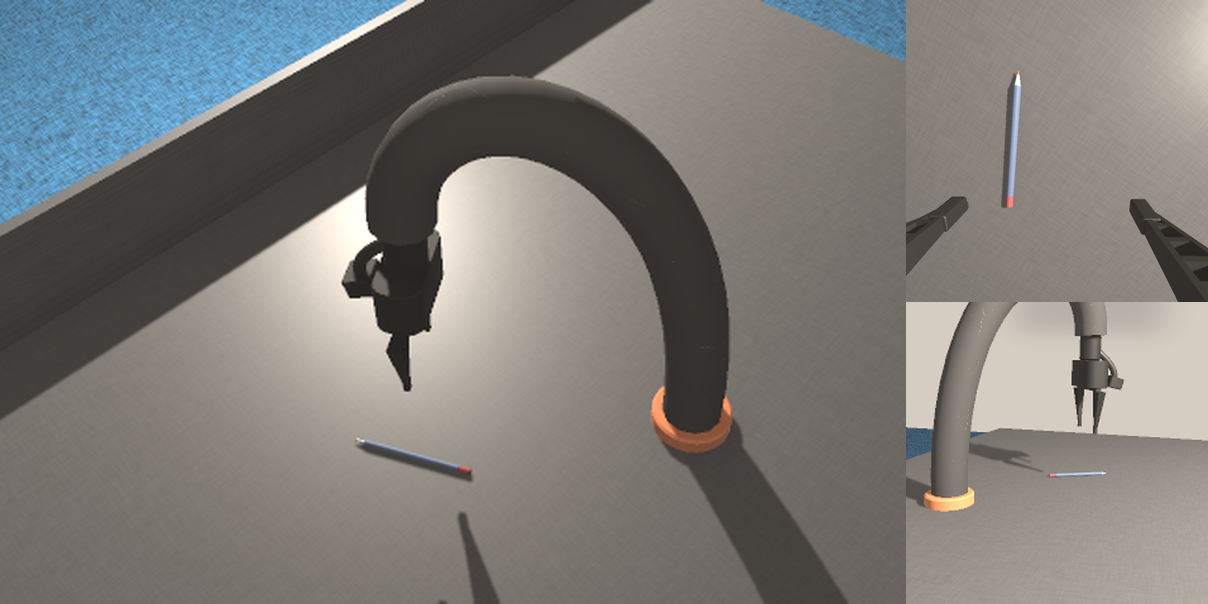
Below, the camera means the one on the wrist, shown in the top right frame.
<question>i need the depth for the pen seen at (x=1013, y=140)
[A] 149 mm
[B] 74 mm
[C] 211 mm
[D] 105 mm</question>
<answer>C</answer>
<question>i need the depth for point (x=962, y=30)
[A] 1115 mm
[B] 628 mm
[C] 353 mm
[D] 199 mm</question>
<answer>D</answer>
<question>i need the depth for point (x=911, y=12)
[A] 63 mm
[B] 136 mm
[C] 200 mm
[D] 92 mm</question>
<answer>C</answer>
<question>i need the depth for point (x=1000, y=194)
[A] 120 mm
[B] 234 mm
[C] 62 mm</question>
<answer>B</answer>
<question>i need the depth for point (x=1121, y=102)
[A] 124 mm
[B] 199 mm</question>
<answer>B</answer>
<question>i need the depth for point (x=948, y=234)
[A] 153 mm
[B] 92 mm
[C] 56 mm
[D] 253 mm</question>
<answer>D</answer>
<question>Farther one, point (x=935, y=260) or point (x=1088, y=71)?
[A] point (x=935, y=260)
[B] point (x=1088, y=71)</question>
<answer>A</answer>
<question>Find the real distance, not the image one, between point (x=962, y=30) and the pen seen at (x=1013, y=140).
[A] 112 mm
[B] 64 mm</question>
<answer>A</answer>
